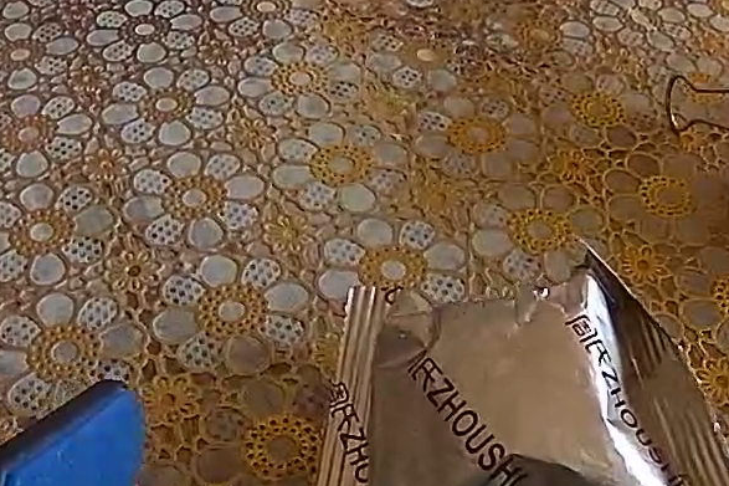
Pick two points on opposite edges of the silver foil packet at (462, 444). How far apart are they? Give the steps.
Physical size ≈ 9.1 cm
Opposite edges: (318, 460), (712, 419)
Size in the image = √((712 - 318)² + (460 - 419)²) = 396 px
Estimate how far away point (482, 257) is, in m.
0.28
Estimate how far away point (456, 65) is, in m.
0.35
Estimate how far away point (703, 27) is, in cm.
38.7
